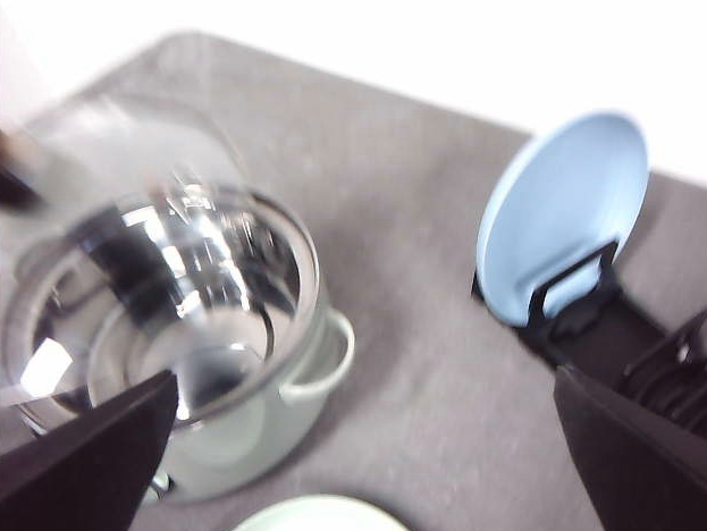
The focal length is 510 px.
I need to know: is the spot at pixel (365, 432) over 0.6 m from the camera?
Nope

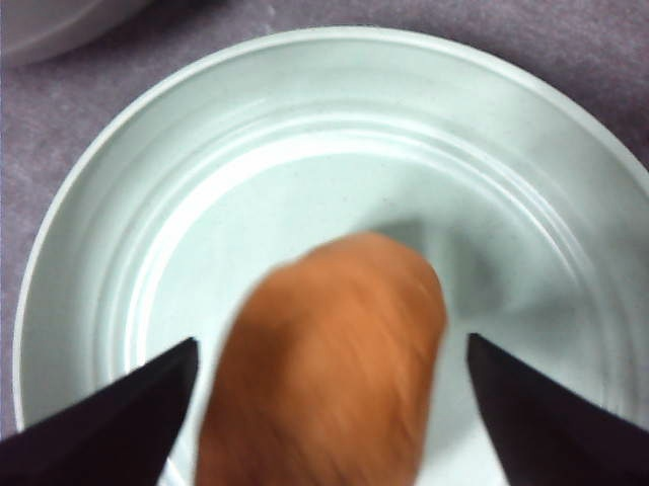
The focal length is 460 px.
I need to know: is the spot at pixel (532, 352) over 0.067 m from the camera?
Yep

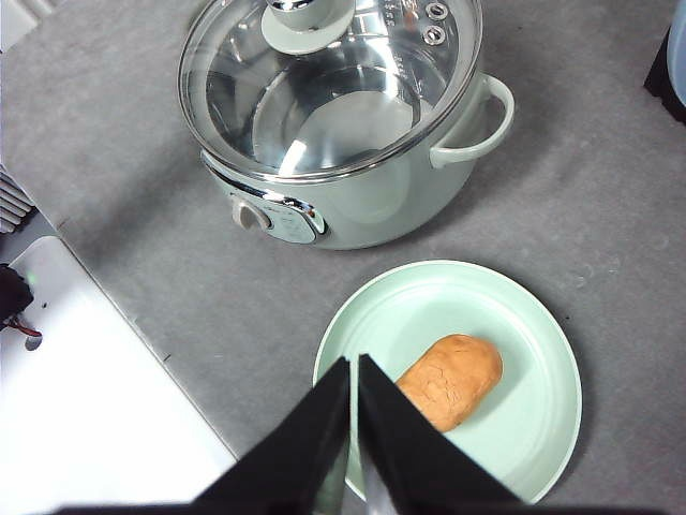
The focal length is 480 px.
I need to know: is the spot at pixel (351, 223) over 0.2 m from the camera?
Yep

